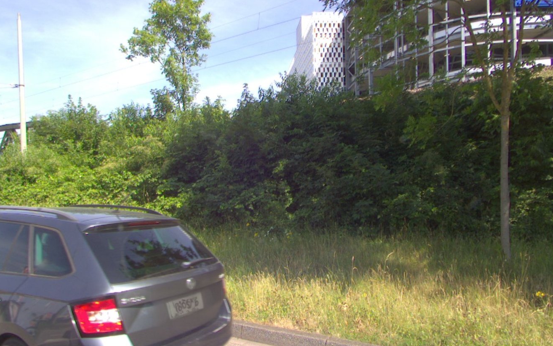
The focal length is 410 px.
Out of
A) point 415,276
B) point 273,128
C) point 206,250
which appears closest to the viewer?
point 206,250

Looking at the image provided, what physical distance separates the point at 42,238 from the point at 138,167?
39.3ft

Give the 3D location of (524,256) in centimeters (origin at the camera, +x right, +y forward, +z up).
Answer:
(433, 750, -142)

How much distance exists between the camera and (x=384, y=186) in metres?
9.82

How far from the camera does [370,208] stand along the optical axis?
9839mm

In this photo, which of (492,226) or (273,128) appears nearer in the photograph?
(492,226)

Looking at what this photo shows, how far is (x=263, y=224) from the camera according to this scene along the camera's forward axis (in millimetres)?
10684

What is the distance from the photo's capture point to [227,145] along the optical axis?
12.8 metres

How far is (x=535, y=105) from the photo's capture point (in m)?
12.4

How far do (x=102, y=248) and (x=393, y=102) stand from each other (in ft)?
19.0

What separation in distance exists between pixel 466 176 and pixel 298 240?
15.7ft

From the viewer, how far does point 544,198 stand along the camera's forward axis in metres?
9.56

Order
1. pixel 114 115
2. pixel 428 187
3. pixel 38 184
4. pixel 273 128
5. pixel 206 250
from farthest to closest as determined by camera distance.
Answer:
pixel 114 115 > pixel 38 184 > pixel 273 128 > pixel 428 187 > pixel 206 250

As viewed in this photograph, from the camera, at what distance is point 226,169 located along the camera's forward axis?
11.6m

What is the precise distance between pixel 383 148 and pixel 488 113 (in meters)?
3.11

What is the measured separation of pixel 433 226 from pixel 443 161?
2011 millimetres

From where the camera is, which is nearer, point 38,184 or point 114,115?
point 38,184

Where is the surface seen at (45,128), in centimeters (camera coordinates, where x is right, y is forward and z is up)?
(-1476, 2563, 277)

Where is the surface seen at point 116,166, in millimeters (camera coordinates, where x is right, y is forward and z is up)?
(-5461, 13749, 199)

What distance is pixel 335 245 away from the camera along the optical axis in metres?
8.56

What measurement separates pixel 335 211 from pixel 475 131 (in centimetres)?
597

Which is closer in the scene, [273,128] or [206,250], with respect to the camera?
[206,250]

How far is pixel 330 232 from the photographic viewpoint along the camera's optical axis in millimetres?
10042
